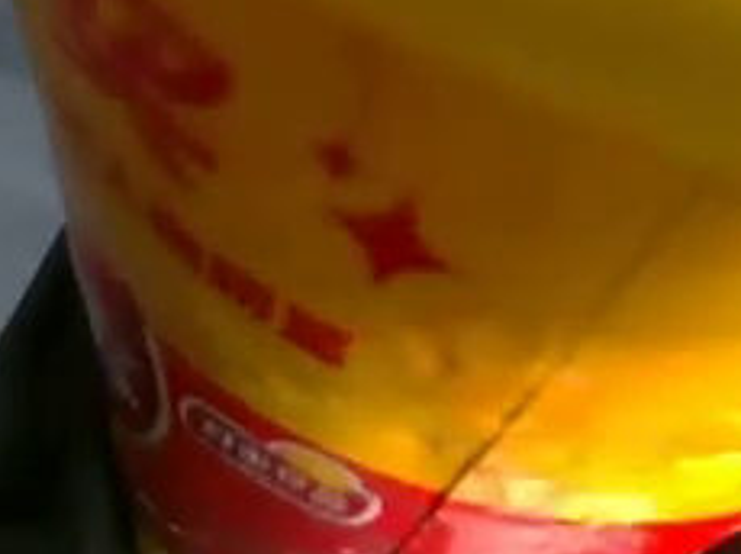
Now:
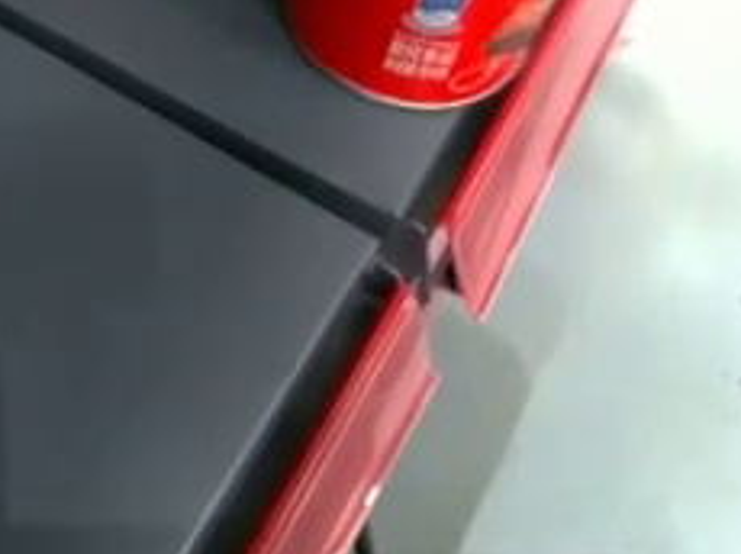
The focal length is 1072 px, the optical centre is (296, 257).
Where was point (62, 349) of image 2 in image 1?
out of view
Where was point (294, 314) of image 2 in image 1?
out of view
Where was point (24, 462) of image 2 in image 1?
out of view
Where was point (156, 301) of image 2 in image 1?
out of view
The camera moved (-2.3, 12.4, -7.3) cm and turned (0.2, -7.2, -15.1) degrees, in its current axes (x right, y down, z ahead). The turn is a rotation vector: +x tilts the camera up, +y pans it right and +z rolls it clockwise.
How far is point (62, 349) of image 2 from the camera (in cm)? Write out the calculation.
Same point in image 1: out of view, so can't triangulate
Depth by eye ≈ 23.1 cm
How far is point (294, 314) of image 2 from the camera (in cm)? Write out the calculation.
Same point in image 1: out of view, so can't triangulate
Depth by eye ≈ 24.1 cm
